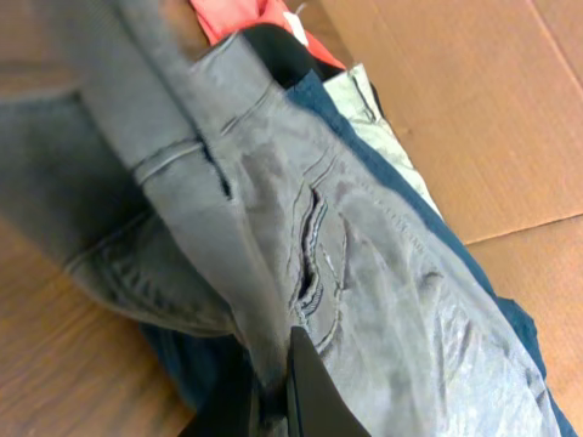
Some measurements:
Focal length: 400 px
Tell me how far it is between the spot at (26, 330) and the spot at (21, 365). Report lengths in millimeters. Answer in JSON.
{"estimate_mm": 18}
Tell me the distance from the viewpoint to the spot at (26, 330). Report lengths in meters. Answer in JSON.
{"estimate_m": 0.203}
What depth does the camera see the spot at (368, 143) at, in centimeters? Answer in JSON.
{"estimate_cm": 33.3}
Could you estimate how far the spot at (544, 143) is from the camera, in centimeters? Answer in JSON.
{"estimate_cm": 37.5}
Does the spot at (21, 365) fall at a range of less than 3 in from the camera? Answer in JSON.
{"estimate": false}
